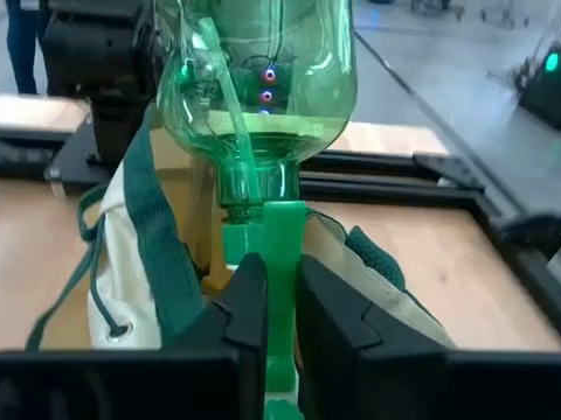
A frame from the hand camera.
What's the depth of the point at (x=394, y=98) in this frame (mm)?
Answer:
2949 mm.
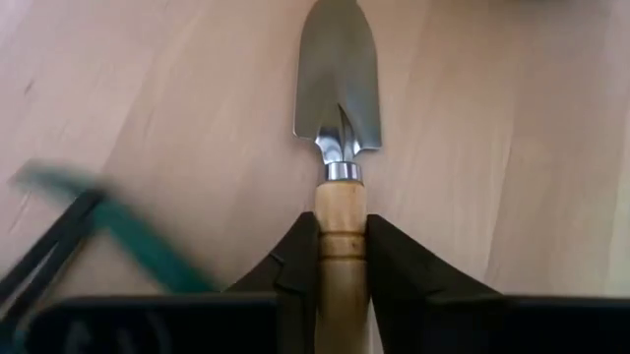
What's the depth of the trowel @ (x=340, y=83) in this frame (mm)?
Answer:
114 mm.
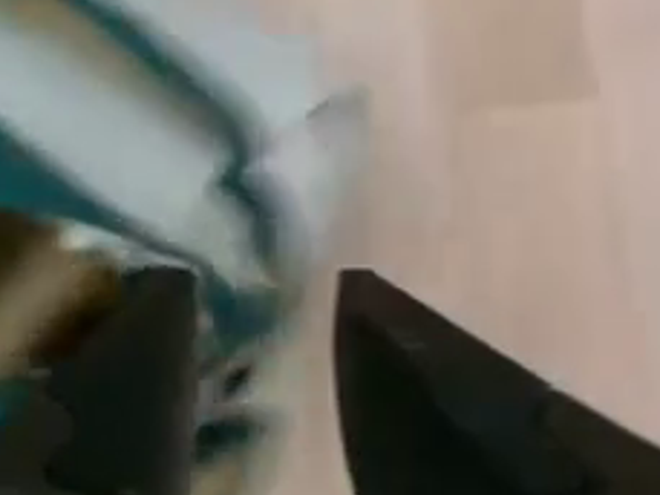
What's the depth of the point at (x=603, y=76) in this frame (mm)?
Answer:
298 mm.
